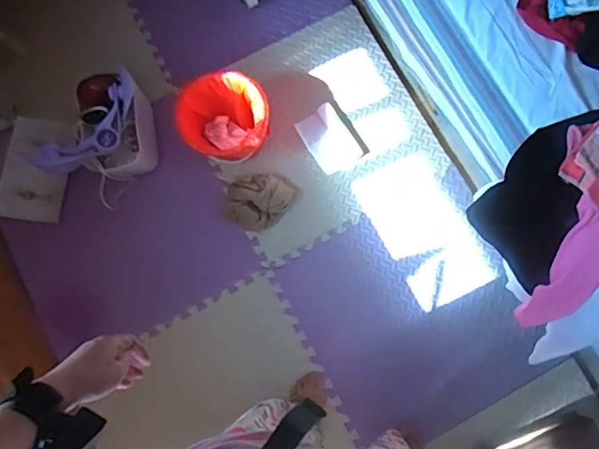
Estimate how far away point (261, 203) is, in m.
1.338
